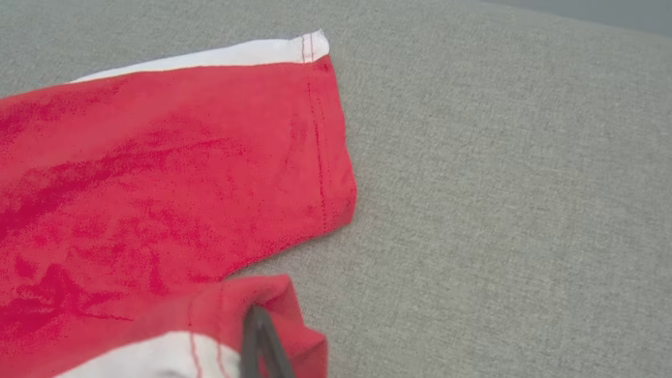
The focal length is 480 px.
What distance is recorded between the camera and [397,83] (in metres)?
0.323

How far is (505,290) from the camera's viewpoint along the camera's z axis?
247 millimetres

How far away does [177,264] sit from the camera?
235mm

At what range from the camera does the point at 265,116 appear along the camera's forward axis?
28.5cm

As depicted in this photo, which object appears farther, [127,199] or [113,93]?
[113,93]

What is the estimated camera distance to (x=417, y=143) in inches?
11.63

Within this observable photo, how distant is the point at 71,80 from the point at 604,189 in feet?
1.073

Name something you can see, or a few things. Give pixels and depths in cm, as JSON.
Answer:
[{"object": "shorts", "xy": [207, 132], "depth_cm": 27.5}]

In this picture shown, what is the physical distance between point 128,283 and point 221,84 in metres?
0.134

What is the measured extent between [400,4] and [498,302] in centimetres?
22.8

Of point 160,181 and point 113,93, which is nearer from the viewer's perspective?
point 160,181

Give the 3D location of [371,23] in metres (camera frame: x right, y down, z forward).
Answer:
(0.021, -0.110, 0.360)

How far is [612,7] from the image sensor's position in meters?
0.628

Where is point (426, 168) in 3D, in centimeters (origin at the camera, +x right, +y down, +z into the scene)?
(4.8, -1.0, 28.5)

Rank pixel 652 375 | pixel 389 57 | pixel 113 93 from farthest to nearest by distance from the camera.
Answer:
pixel 389 57 → pixel 113 93 → pixel 652 375

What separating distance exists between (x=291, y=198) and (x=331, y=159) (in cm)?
3.3

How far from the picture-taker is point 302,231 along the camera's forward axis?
0.822 ft

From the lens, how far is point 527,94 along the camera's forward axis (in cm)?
32.4
